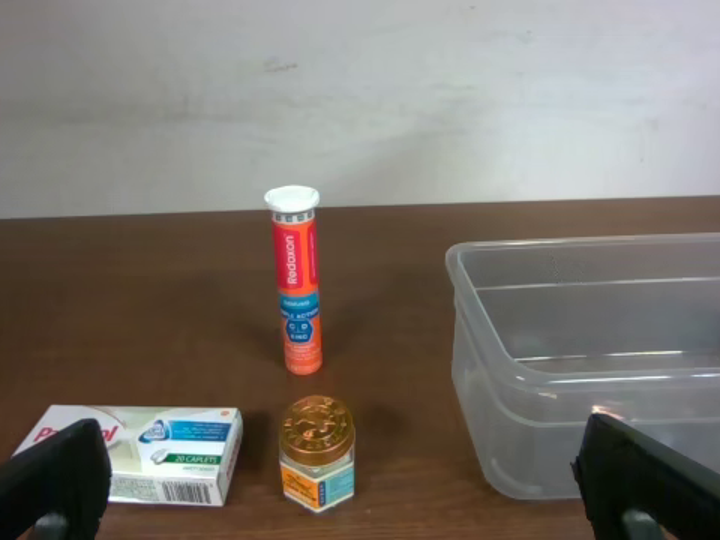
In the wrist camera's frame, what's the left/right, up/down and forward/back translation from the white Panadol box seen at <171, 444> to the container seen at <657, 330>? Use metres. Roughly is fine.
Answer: right 0.32 m, then up 0.05 m, then forward 0.09 m
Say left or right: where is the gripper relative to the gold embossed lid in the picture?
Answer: right
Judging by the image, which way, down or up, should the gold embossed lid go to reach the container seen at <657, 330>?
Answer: up
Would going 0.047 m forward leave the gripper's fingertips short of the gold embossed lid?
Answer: yes
